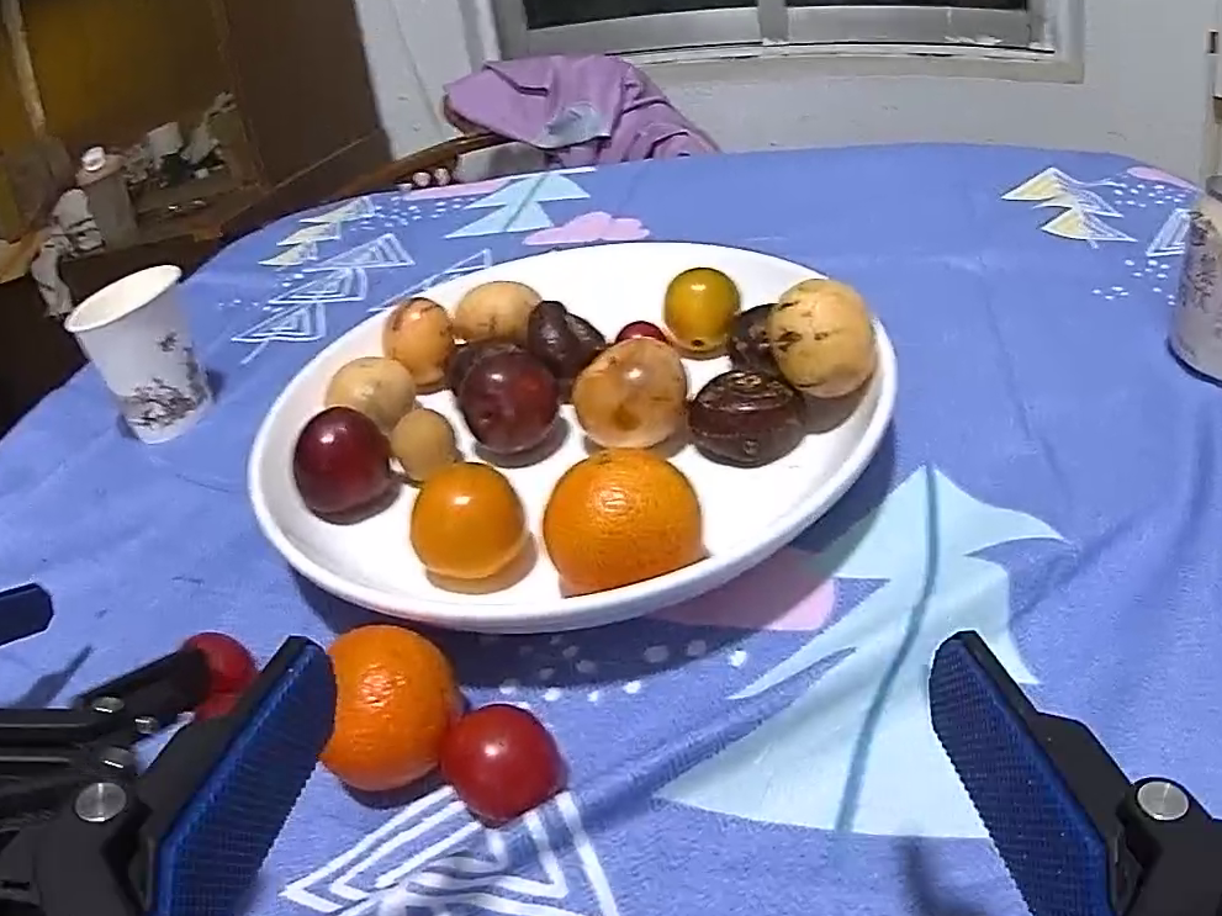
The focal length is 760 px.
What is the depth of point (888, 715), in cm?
19.0
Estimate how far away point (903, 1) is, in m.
1.230
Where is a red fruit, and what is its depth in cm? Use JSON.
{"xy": [497, 755], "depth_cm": 17.2}
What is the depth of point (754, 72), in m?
1.280
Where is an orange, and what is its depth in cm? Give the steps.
Location: (620, 522)
Opposite edges: (542, 540), (694, 493)
Apparent span = √((694 - 542)² + (540 - 493)²) = 159 px
Physical span ≈ 4.5 cm
Depth = focal length · physical span / apparent span = 760 · 4.5 / 159 = 21.5 cm
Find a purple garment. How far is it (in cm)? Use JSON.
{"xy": [580, 110], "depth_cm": 107.8}
